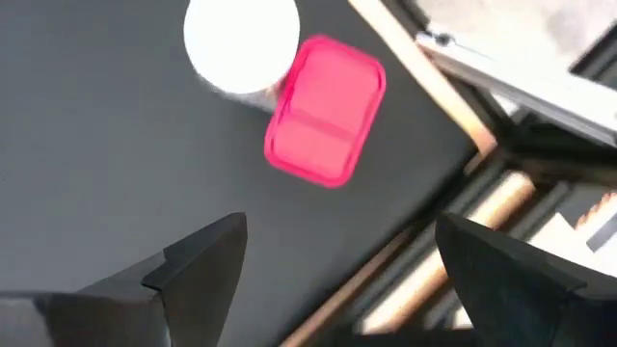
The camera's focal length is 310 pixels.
> Estimate the left/right move needed to align the gripper with the white-lidded jar.
Left: 3.8 centimeters
> Looking through the wrist camera, do I go up or down to face the white-lidded jar head-on?
Up
> How far forward must the end effector still travel before its fingertips draw level with the pink-lidded pack?
About 6.0 centimeters
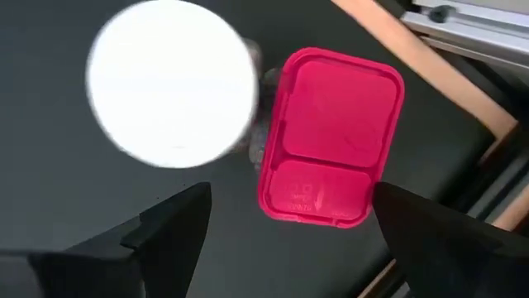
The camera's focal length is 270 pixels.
> Estimate the left/right move needed to align the gripper with the pink-lidded pack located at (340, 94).
Right: 1.7 centimeters
> Looking through the wrist camera, do I go up or down to face the pink-lidded pack head-on?
Up
